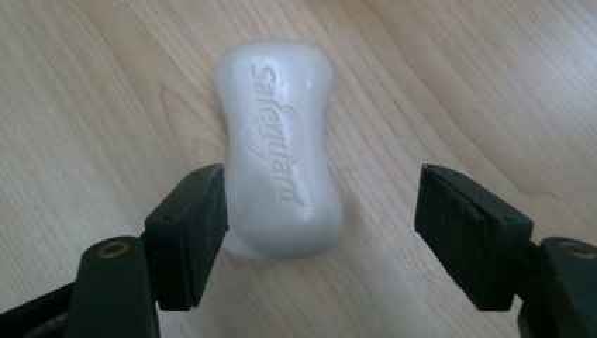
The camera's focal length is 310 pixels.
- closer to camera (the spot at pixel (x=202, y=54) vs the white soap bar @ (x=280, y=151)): white soap bar @ (x=280, y=151)
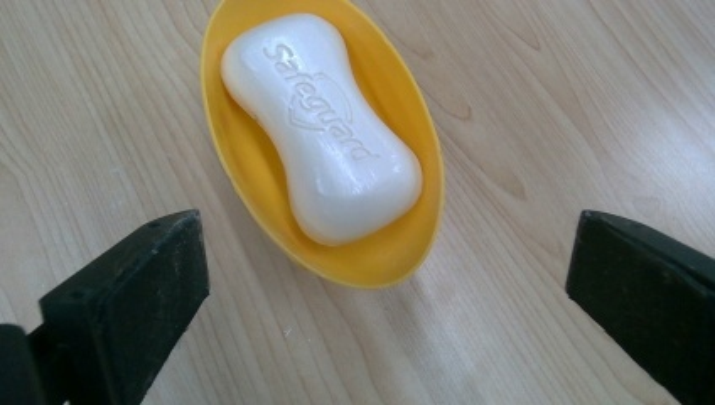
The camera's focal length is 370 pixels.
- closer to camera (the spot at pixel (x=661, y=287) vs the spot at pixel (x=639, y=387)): spot at pixel (x=661, y=287)
